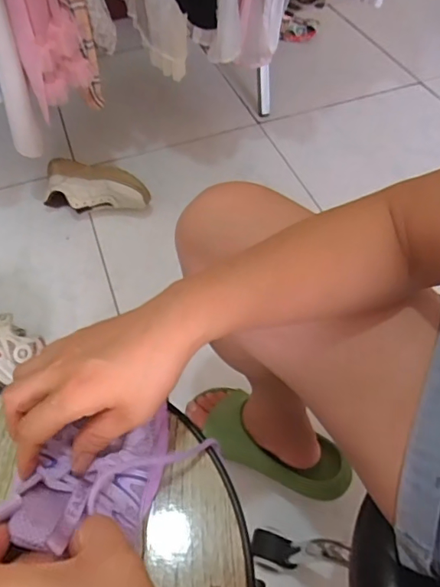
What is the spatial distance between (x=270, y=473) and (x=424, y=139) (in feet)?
2.931

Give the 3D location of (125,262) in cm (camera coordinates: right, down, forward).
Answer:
(-19.9, -6.8, 98.2)

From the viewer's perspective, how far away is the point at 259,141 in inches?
46.64

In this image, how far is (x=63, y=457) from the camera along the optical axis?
13.34 inches

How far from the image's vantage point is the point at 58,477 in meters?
0.329

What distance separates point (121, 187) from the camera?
0.969 meters

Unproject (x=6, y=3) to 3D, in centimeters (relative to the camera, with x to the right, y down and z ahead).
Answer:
(-32.9, -44.8, 64.1)

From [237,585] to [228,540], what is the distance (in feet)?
0.085

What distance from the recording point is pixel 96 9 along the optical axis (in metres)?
0.733

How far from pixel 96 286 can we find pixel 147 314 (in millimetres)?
660

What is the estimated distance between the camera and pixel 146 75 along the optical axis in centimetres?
108.7

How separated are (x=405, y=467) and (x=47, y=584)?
0.985 feet

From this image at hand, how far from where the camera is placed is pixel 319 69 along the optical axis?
1.287m

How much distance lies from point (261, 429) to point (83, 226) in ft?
1.881

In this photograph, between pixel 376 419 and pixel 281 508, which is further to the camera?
pixel 281 508

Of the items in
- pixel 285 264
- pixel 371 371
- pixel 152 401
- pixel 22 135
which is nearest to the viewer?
pixel 152 401

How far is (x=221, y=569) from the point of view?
37.4cm

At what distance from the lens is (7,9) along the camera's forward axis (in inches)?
25.52

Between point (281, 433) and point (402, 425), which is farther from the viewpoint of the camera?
point (281, 433)

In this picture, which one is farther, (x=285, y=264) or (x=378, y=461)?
(x=378, y=461)

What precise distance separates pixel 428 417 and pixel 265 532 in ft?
1.307

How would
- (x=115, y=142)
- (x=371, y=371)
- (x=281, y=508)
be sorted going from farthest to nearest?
(x=115, y=142) → (x=281, y=508) → (x=371, y=371)

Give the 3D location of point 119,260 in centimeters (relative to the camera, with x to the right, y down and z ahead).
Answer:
(-21.3, -7.3, 98.4)
